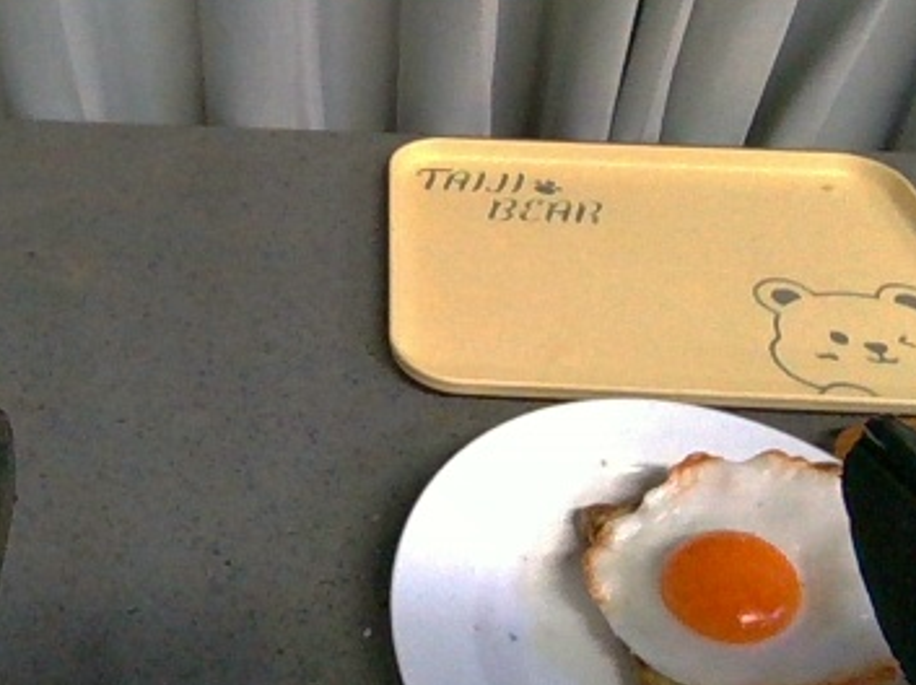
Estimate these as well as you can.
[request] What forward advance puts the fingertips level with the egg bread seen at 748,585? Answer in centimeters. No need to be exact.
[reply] 16 cm
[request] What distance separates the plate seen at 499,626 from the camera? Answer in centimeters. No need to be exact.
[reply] 36 cm
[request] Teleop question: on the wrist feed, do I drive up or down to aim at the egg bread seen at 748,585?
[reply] down
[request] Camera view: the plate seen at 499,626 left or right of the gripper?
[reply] right
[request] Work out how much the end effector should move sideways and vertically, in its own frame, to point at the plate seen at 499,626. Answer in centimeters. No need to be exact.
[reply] 5 cm to the right, 23 cm down
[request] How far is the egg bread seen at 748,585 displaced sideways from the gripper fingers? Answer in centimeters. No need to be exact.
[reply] 13 cm to the right
